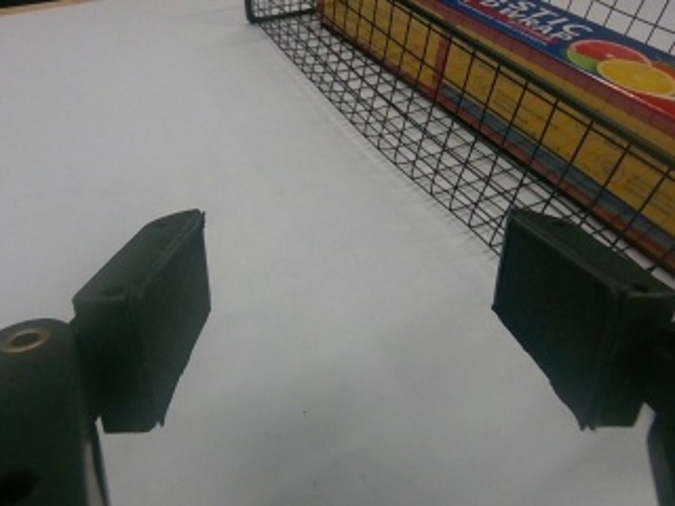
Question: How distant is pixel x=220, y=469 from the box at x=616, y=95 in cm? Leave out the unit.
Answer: 19.7

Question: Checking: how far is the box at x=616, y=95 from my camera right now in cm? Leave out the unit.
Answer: 18.2

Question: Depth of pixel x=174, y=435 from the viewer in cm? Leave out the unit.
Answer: 13.6

